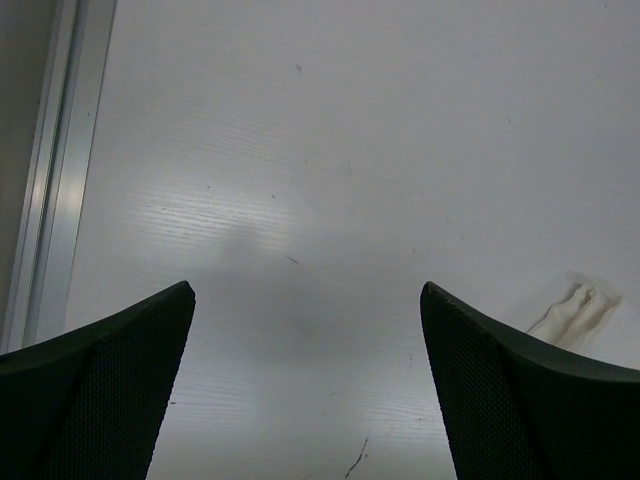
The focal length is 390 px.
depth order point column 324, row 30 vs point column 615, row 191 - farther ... Point column 615, row 191
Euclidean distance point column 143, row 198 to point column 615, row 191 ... 46.8 cm
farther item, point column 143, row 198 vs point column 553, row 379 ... Point column 143, row 198
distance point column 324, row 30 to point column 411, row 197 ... 16.9 cm
